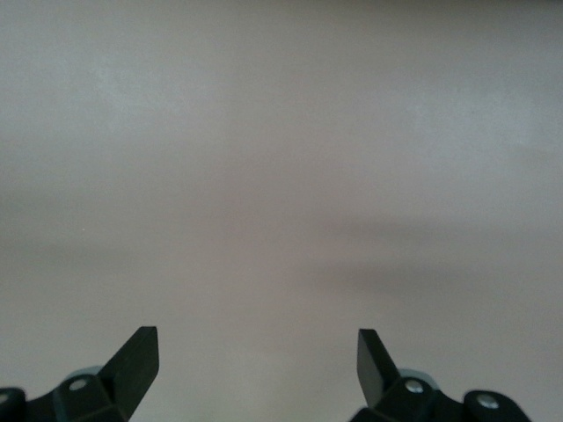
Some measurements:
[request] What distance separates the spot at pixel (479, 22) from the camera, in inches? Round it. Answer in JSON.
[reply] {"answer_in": 20}
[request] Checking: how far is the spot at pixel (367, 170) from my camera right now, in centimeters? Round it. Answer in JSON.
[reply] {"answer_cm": 55}
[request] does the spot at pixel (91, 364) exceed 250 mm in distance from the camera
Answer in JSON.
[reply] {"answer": true}
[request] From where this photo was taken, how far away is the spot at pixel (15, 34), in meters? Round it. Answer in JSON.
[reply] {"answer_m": 0.49}
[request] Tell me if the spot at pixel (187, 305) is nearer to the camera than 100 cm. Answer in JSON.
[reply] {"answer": true}
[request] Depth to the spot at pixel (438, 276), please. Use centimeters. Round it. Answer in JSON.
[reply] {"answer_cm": 59}
